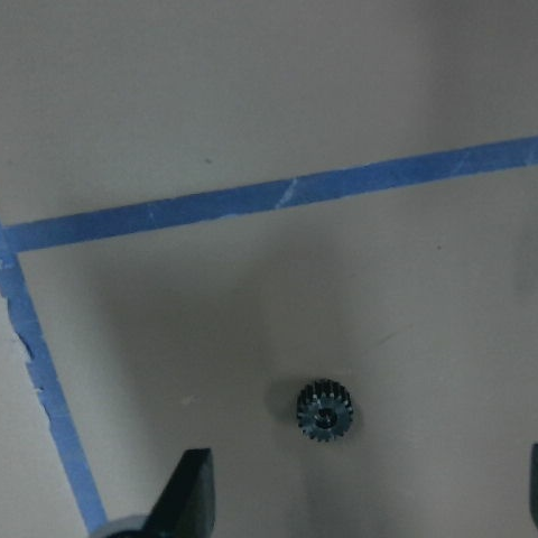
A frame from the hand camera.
**Question:** left or right to line up w/ the small black bearing gear located at (323, 400)? Return JSON.
**Answer:** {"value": "left"}

**Question:** Advance the TCP 66 mm along its approach direction: would it remain short of the small black bearing gear located at (323, 400)? Return JSON.
**Answer:** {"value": false}

**Question:** In the gripper's frame, where vertically is the small black bearing gear located at (323, 400) compared with the gripper's line of pointing? Give it in mm. Return JSON. Use signs: + is up.
**Answer:** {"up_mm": 5}

